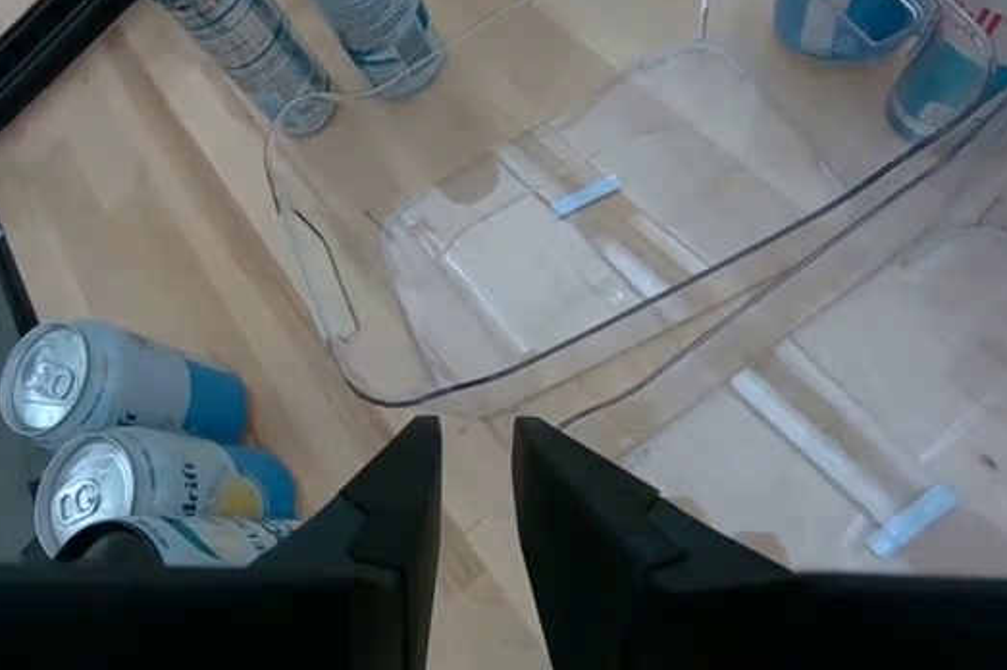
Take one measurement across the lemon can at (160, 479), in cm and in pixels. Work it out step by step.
Real size ~ 12.2 cm
Edge pixels: (37, 499), (280, 461)
Apparent size = sqrt((280 - 37)**2 + (499 - 461)**2) = 246 px
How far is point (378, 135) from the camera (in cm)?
41.5
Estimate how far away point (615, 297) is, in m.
0.33
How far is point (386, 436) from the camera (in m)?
0.35
